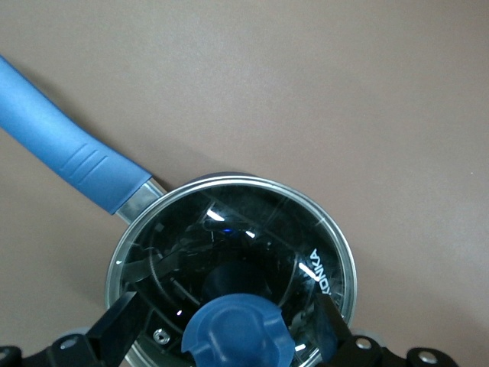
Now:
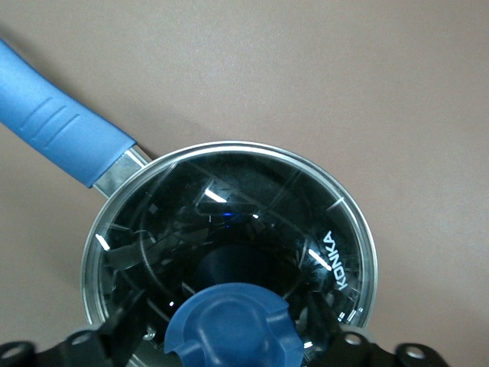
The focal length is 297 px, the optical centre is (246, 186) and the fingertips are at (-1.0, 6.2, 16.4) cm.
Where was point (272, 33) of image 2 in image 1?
[265, 75]
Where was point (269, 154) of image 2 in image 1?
[264, 186]
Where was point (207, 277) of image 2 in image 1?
[213, 289]
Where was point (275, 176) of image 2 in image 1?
[269, 199]
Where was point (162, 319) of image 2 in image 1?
[168, 326]
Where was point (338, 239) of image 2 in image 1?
[323, 255]
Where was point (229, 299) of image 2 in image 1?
[234, 307]
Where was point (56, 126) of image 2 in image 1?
[89, 166]
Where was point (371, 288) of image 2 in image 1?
[352, 293]
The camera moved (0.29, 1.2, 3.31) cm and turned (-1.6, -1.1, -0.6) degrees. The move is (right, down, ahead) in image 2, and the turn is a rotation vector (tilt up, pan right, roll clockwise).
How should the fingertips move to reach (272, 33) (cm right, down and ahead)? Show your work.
In image 1: (265, 75)
Lens distortion: small
With the camera's turn undone = (265, 75) rotated by (1.6, 1.1, 0.6) degrees = (272, 66)
Parallax in y = 66 - 33 = 33 px
Pixels from centre = 66 - 186 = -120 px
Depth = (focal length * move down - pixels from centre * move ahead) / parallax = (297 * 1.2 - (-120) * 3.31) / 33 = (356.4 - (-397.2)) / 33 = 753.6 / 33 = 22.8 cm
Right of the camera ≈ 2.0 cm
Down from the camera ≈ -11.9 cm
Offset = (right, down, depth) - fingertips = (2.0, -11.9, 22.8) - (-1.0, 6.2, 16.4) = (3.0, -18.1, 6.4) cm
Between the fingers? no
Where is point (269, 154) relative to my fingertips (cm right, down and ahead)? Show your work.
In image 1: (264, 186)
Lens distortion: small
With the camera's turn undone = (264, 186) rotated by (1.6, 1.1, 0.6) degrees = (270, 178)
Parallax in y = 178 - 154 = 24 px
Pixels from centre = 178 - 186 = -8 px
Depth = (focal length * move down - pixels from centre * move ahead) / parallax = (297 * 1.2 - (-8) * 3.31) / 24 = (356.4 - (-26.48)) / 24 = 382.88 / 24 = 16.0 cm
Right of the camera = (x - centre x) * depth / focal length = (269 - 246) * 16.0 / 297 = 1.2 cm
Down from the camera = (y - centre y) * depth / focal length = (154 - 186) * 16.0 / 297 = -1.7 cm
Offset = (right, down, depth) - fingertips = (1.2, -1.7, 16.0) - (-1.0, 6.2, 16.4) = (2.2, -7.9, -0.4) cm
Between the fingers? no
